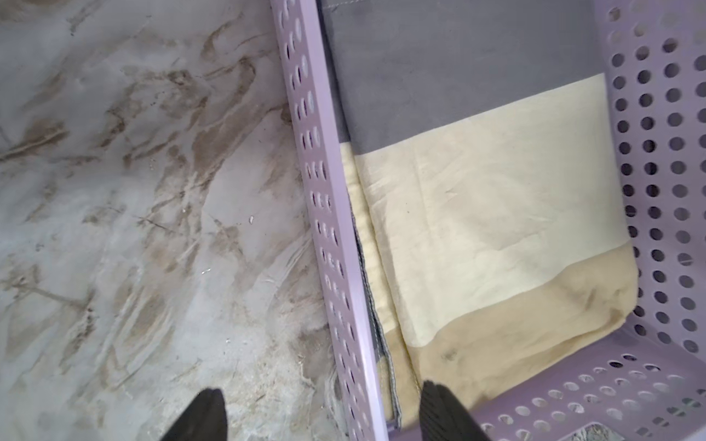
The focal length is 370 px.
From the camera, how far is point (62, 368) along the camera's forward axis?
7.10 inches

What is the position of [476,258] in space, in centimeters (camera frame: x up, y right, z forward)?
(-2.1, 7.6, 23.8)

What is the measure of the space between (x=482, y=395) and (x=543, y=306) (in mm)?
68

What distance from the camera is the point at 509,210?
23.9 centimetres

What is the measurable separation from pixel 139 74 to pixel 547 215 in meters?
0.256

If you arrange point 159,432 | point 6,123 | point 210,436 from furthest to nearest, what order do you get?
point 159,432 → point 6,123 → point 210,436

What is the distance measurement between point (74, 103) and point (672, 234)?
367 mm

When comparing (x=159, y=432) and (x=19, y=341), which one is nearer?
(x=19, y=341)

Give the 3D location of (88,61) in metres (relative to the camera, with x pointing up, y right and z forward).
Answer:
(0.074, -0.131, 0.167)

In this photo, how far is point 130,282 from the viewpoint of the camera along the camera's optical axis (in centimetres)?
18.7

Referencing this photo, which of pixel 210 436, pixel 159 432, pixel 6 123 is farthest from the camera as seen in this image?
pixel 159 432

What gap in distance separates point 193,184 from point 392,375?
0.154 m

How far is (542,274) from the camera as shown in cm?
25.6

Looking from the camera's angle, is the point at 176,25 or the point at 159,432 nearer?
the point at 176,25

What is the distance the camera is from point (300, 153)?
20.3cm

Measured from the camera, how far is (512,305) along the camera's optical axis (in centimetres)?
25.1

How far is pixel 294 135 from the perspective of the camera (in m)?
0.208

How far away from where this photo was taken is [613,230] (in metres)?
0.270

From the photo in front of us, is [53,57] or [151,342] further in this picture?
[151,342]

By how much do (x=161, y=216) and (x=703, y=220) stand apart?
324mm

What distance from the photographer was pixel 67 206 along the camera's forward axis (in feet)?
0.564

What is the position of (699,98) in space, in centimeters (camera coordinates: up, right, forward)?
(6.9, 20.3, 22.8)

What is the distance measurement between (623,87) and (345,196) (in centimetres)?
23.6
